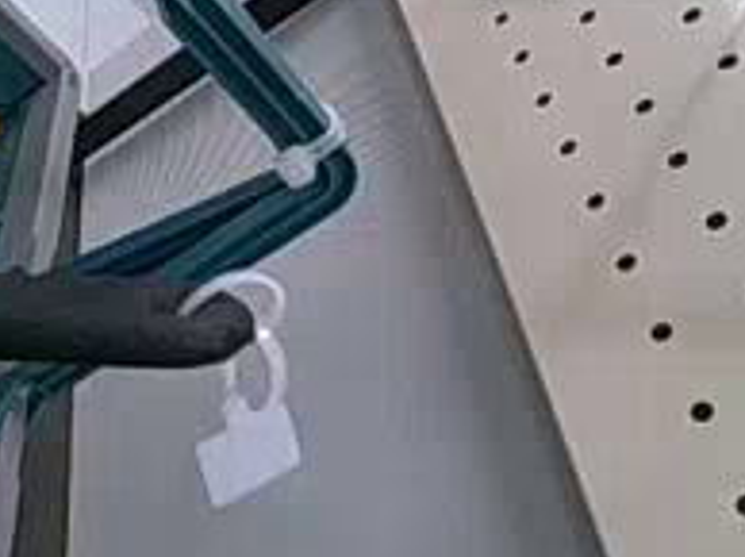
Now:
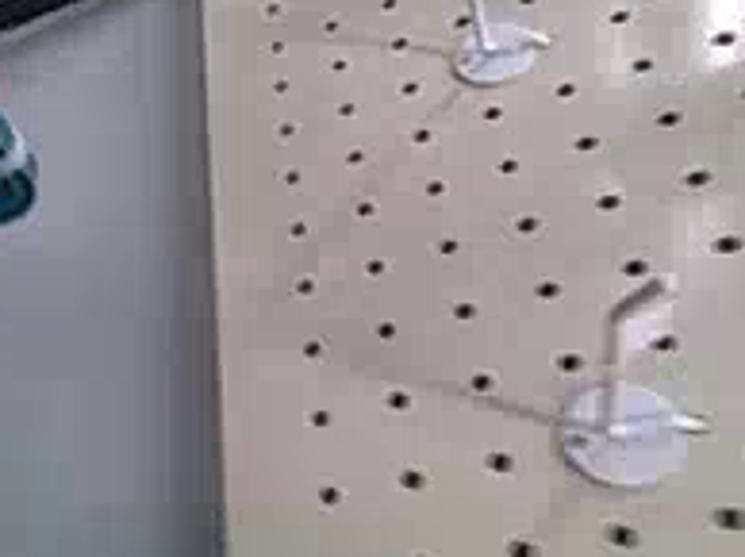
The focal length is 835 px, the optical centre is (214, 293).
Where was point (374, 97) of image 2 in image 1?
[646, 37]
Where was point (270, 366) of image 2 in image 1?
[610, 360]
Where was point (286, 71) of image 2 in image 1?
[521, 39]
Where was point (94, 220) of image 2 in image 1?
[326, 251]
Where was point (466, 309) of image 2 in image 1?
out of view
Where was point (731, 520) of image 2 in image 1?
out of view
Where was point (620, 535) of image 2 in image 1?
out of view
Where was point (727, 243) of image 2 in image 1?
out of view
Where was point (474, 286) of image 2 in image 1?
out of view
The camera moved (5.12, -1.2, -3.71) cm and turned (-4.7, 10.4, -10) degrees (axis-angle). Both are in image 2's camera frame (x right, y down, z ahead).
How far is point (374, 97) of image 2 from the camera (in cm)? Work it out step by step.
In image 1: (646, 37)
Lens distortion: small
Without the rotation = (646, 37) rotated by (4.7, -10.4, 10) degrees = (517, 46)
Disparity in x = 517 − 374 = 143 px
Pixels from centre = 517 − 214 = 303 px
Depth = (focal length × move right − pixels from centre × move ahead) ÷ disparity = (835 × 5.12 − 303 × (-3.71)) ÷ 143 = (4275.2 − (-1124.13)) ÷ 143 = 5399.33 ÷ 143 = 37.8 cm
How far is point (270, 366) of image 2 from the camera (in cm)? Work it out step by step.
In image 1: (610, 360)
Lens distortion: small
Without the rotation = (610, 360) rotated by (4.7, -10.4, 10) degrees = (426, 340)
Disparity in x = 426 − 270 = 156 px
Pixels from centre = 426 − 214 = 212 px
Depth = (focal length × move right − pixels from centre × move ahead) ÷ disparity = (835 × 5.12 − 212 × (-3.71)) ÷ 156 = (4275.2 − (-786.52)) ÷ 156 = 5061.72 ÷ 156 = 32.4 cm
